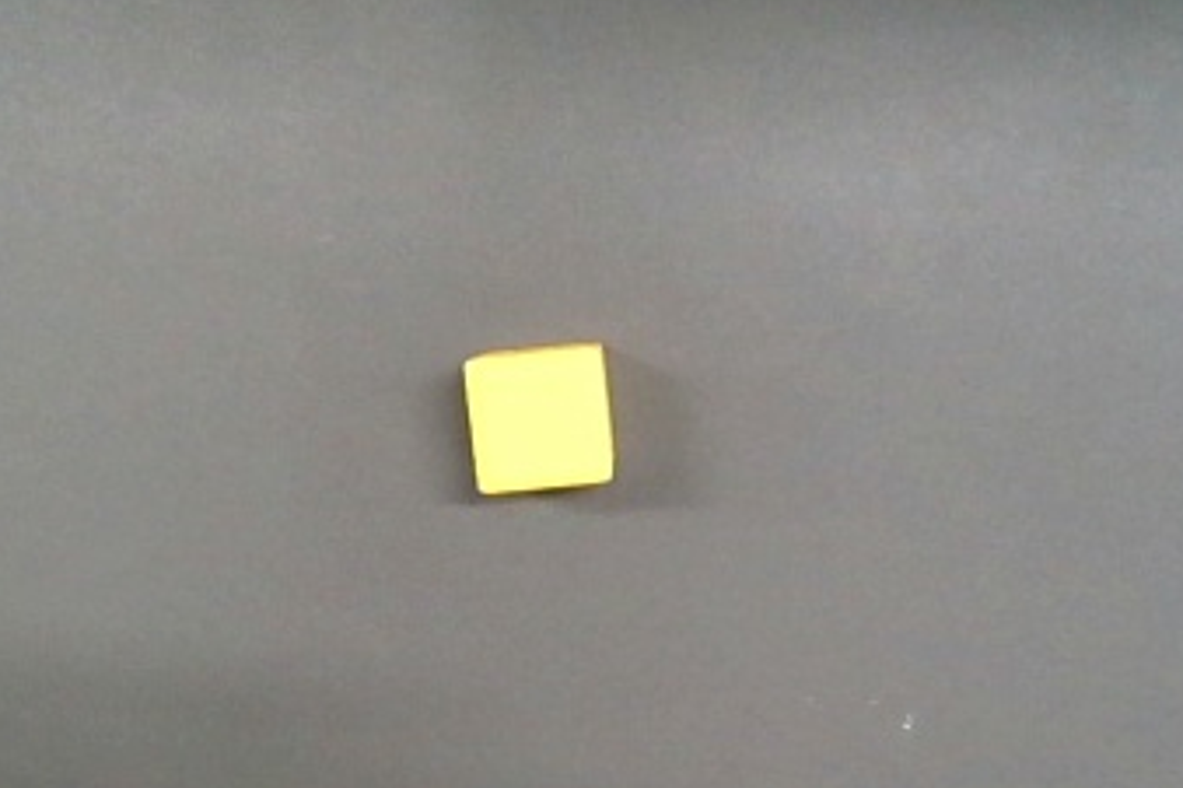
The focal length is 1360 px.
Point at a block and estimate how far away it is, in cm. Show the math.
Position in the image: (537, 401)
Endpoints: (469, 426), (612, 411)
Apparent size = √((612 − 469)² + (426 − 411)²) = 144 px
Actual size ≈ 5.3 cm
Depth = focal length × actual size / apparent size = 1360 × 5.3 / 144 = 50.1 cm
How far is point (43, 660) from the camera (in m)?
0.580
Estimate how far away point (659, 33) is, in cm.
52.0
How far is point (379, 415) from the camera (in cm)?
55.3
